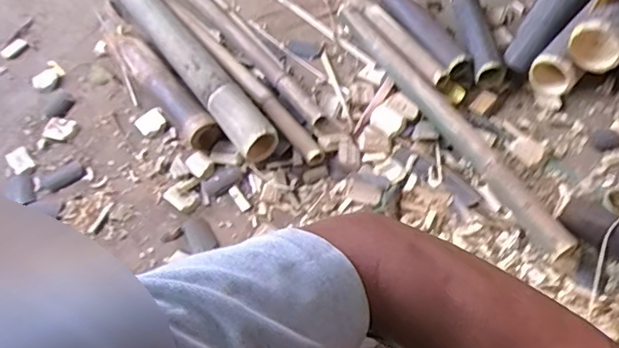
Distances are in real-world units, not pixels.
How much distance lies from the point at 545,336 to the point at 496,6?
3.217 ft

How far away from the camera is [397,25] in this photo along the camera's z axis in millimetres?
1045

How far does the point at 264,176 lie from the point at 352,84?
263 mm

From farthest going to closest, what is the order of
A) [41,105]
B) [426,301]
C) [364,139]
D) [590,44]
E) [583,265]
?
[41,105]
[364,139]
[583,265]
[590,44]
[426,301]

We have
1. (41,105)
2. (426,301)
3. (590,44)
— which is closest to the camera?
(426,301)

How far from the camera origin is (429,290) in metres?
0.28

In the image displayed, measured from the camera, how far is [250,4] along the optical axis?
1154mm

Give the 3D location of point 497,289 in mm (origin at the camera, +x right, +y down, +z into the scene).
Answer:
(103, 63, 285)

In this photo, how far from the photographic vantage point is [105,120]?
0.97 metres

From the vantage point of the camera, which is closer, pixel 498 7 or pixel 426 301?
pixel 426 301

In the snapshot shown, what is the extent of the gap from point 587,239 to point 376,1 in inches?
24.91

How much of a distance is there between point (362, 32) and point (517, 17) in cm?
33.0

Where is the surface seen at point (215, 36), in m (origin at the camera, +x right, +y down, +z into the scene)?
(-0.194, -0.285, 1.072)

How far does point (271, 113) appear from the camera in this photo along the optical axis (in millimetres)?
946

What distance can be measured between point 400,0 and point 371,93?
25.7 cm

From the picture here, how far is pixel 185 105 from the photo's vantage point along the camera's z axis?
980 millimetres

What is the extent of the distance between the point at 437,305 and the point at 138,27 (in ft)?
3.10

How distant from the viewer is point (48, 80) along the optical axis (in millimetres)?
1045

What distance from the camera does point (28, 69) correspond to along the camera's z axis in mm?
1063

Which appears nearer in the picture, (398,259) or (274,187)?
(398,259)

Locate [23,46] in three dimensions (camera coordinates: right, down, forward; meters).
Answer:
(-0.595, -0.266, 1.082)

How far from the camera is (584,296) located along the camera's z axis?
2.472 ft
